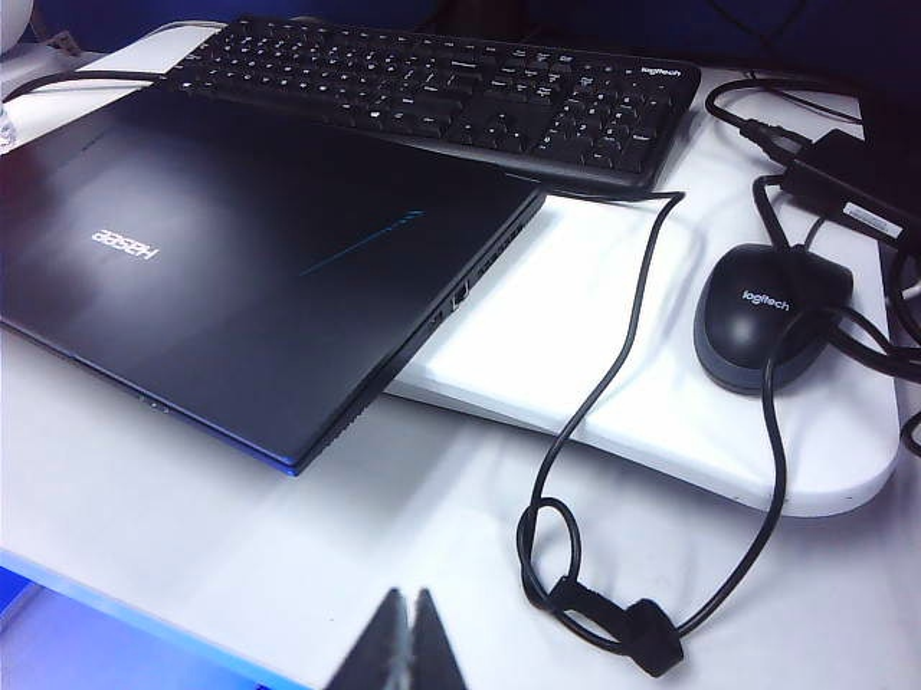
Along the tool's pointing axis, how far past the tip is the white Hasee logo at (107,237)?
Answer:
0.279m
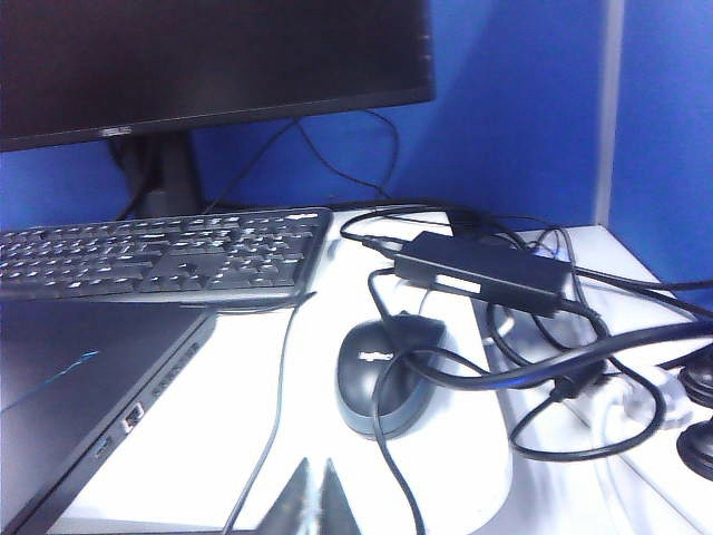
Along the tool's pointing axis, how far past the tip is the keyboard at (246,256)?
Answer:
0.331m
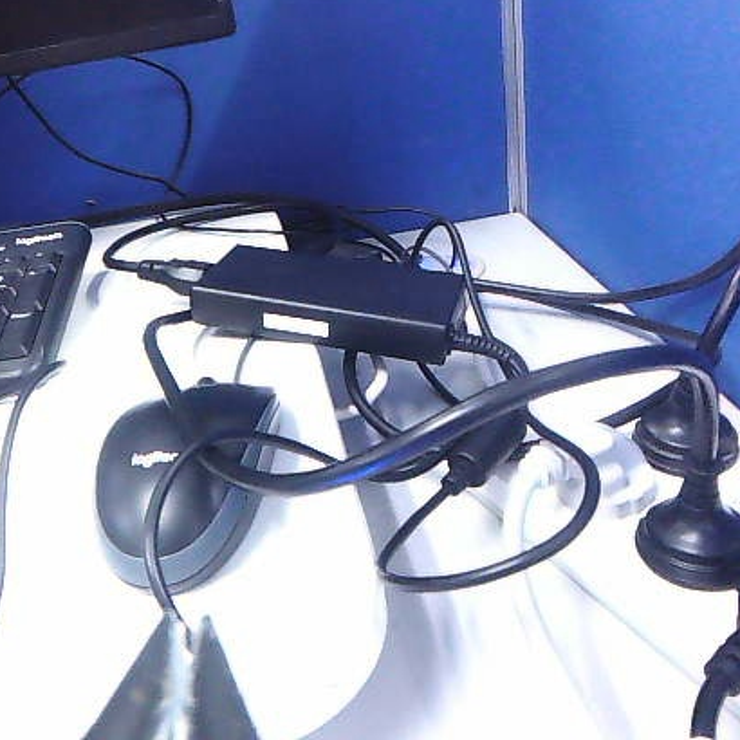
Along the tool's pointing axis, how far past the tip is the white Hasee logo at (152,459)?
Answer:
0.144m
